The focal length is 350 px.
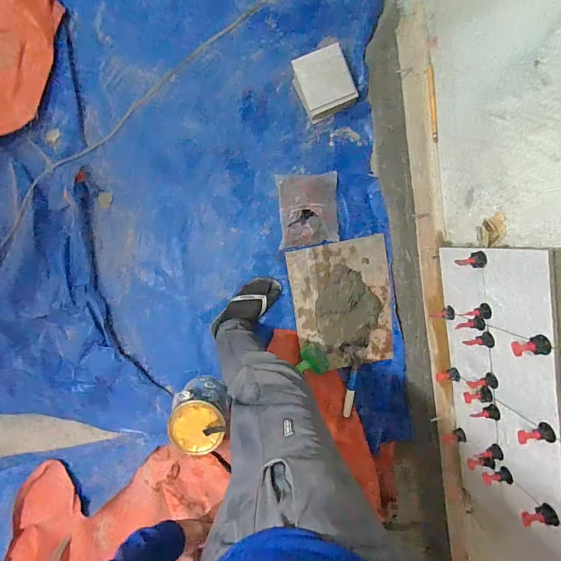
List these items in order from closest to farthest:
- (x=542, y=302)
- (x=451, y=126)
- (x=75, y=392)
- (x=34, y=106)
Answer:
1. (x=542, y=302)
2. (x=451, y=126)
3. (x=34, y=106)
4. (x=75, y=392)

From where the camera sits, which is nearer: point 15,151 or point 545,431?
point 545,431

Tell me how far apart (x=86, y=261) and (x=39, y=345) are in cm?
31.9

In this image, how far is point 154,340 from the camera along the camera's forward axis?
1200 mm

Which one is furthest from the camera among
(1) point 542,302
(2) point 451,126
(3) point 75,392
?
(3) point 75,392

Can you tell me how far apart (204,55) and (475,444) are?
1.337 metres

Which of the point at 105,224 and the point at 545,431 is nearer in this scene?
the point at 545,431

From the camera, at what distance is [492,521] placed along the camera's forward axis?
0.811m

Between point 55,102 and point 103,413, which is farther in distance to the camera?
point 103,413

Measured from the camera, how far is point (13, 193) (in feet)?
3.554

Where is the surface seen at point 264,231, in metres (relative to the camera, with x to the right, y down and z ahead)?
(-0.053, -0.165, 1.177)

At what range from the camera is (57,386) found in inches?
47.09

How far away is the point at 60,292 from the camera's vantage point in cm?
113.2

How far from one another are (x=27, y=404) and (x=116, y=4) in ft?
4.420

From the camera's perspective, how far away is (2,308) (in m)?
1.105

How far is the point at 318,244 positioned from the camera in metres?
1.149

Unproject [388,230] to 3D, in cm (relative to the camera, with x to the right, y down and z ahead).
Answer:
(35.6, -16.5, 114.3)

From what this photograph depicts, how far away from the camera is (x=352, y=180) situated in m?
1.172

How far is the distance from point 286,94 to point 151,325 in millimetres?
883

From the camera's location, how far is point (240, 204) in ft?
3.794

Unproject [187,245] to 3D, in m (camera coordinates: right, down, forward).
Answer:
(-0.312, -0.118, 1.168)

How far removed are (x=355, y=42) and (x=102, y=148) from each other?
85.9cm

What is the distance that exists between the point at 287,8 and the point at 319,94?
0.948 feet
